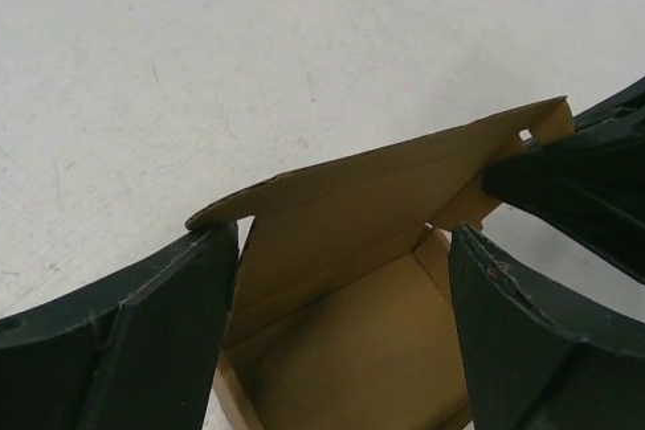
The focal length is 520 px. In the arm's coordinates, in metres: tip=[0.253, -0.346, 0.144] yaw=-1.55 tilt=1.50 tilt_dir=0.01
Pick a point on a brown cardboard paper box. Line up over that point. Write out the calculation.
Brown cardboard paper box: at (339, 381)
Going straight down, the gripper lands at: (303, 353)
Error right in the image ~ 0.018 m
Error up in the image ~ -0.011 m
Image right, in the arm's axes = (cos(yaw), sin(yaw)) = (cos(-1.55), sin(-1.55)) = (0.021, -1.000)
Image up, in the arm's axes = (-sin(yaw), cos(yaw)) = (1.000, 0.021)
Move = error right * image right + error up * image up = 0.018 * (0.021, -1.000) + (-0.011) * (1.000, 0.021) = (-0.011, -0.018) m
Target = tip + move = (0.253, -0.346) + (-0.011, -0.018) = (0.242, -0.364) m
Length of the move = sqrt((-0.011)**2 + (-0.018)**2) = 0.021 m
Already lined up (within 0.02 m)? 0.021 >= 0.02, so no
